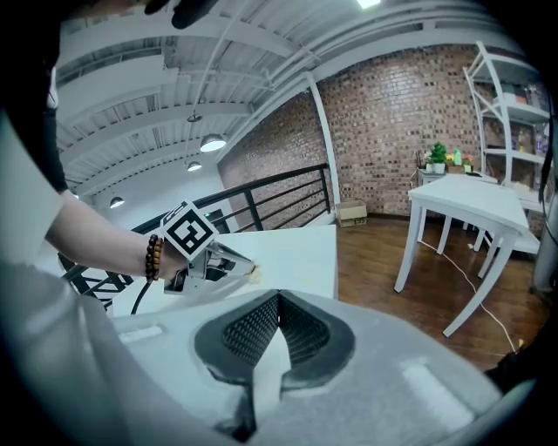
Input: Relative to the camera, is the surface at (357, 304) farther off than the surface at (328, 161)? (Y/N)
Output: N.
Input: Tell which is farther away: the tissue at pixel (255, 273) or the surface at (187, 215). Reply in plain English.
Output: The tissue at pixel (255, 273), I'd say.
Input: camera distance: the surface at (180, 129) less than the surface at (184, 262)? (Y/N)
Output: N.
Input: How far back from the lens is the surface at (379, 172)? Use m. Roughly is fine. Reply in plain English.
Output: It's about 1.48 m away.
